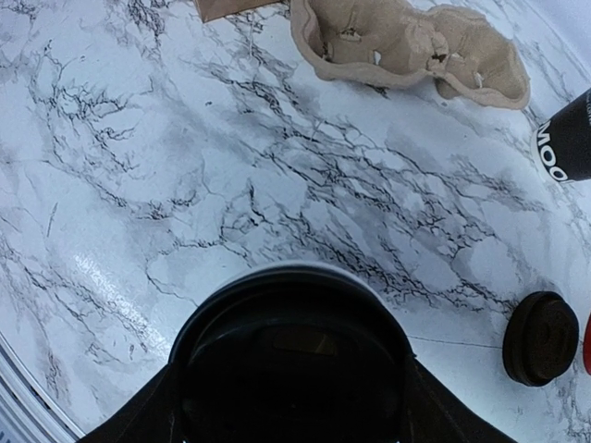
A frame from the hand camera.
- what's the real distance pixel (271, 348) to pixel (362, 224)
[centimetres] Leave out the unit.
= 15.6
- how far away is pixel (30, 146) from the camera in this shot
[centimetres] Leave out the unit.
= 21.0
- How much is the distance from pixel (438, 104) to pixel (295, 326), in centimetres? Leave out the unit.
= 24.4
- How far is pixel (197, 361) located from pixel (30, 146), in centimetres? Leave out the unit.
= 26.5
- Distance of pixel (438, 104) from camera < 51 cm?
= Yes.
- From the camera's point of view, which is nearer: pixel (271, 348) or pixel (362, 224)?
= pixel (271, 348)
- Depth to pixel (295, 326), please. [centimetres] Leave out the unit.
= 8.7
